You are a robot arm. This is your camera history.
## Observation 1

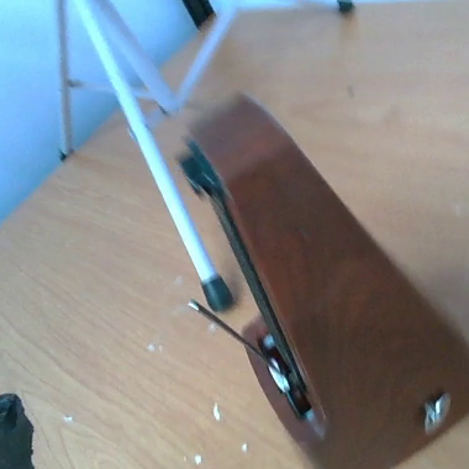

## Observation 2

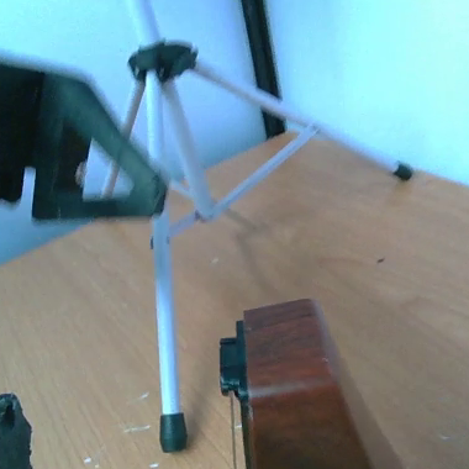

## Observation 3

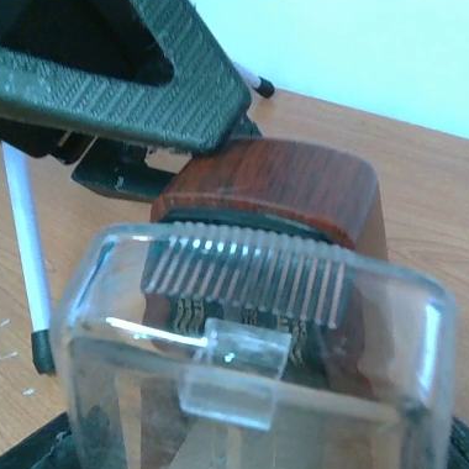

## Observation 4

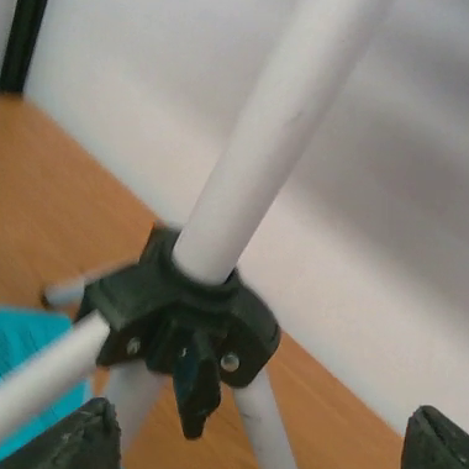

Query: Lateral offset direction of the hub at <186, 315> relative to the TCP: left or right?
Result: left
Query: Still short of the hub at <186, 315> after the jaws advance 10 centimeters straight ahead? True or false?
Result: false
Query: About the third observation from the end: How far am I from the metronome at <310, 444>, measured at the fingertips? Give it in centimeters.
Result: 4.8 centimeters
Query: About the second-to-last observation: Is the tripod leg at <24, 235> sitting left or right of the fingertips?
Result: left
